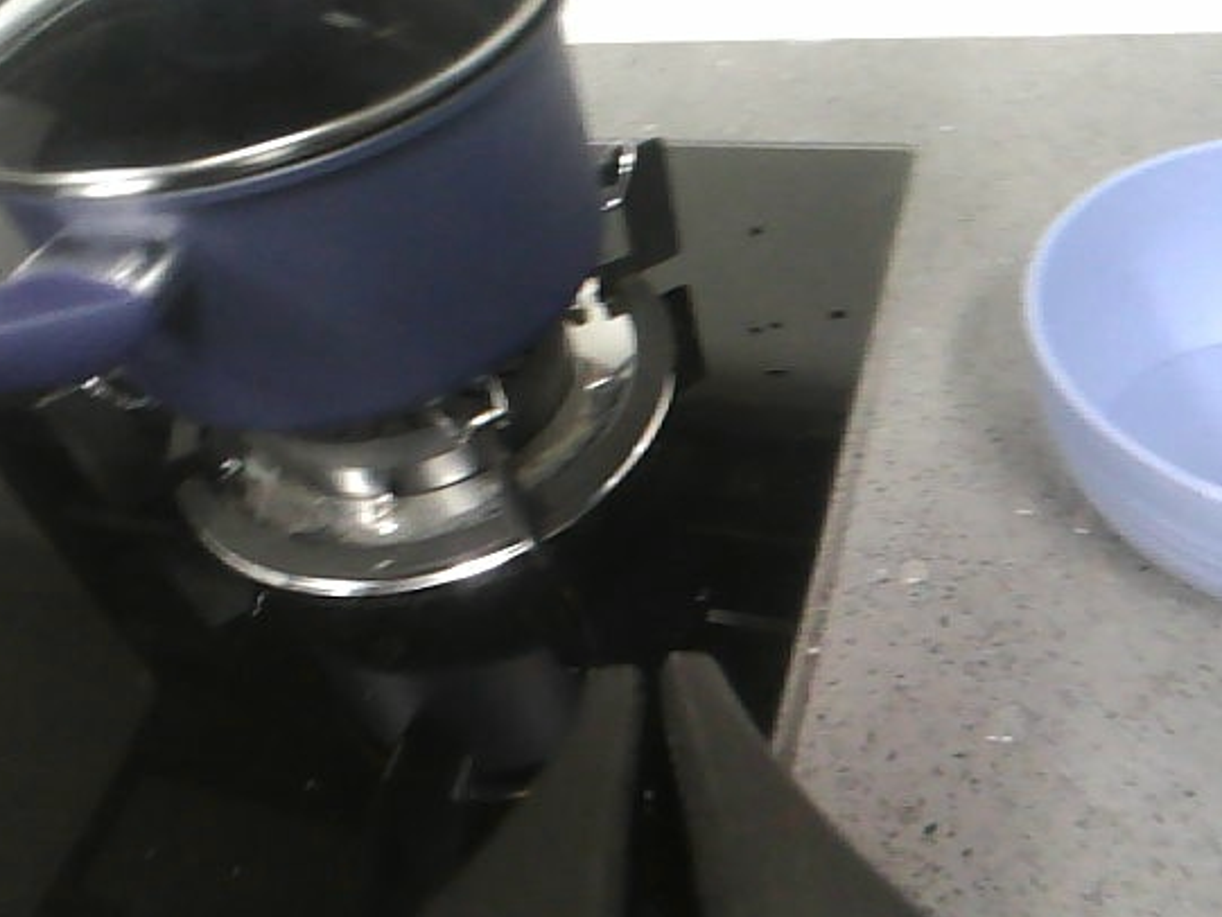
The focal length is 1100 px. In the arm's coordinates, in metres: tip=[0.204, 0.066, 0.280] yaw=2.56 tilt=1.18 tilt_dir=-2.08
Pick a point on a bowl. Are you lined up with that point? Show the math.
Bowl: pixel (1200, 297)
Where the gripper would land if lowered straight down: below the image
Gap right in the image ≈ 0.144 m
Gap up in the image ≈ 0.202 m
Image right, in the arm's axes = (cos(yaw), sin(yaw)) = (cos(2.56), sin(2.56)) = (-0.836, 0.549)
Image up, in the arm's axes = (-sin(yaw), cos(yaw)) = (-0.549, -0.836)
Move = gap right * image right + gap up * image up = 0.144 * (-0.836, 0.549) + 0.202 * (-0.549, -0.836) = (-0.231, -0.090) m
Target = tip + move = (0.204, 0.066) + (-0.231, -0.090) = (-0.027, -0.024) m
Distance to move = sqrt((-0.231)^2 + (-0.090)^2) = 0.248 m
Lined up (within 0.02 m)? 0.248 >= 0.02, so no
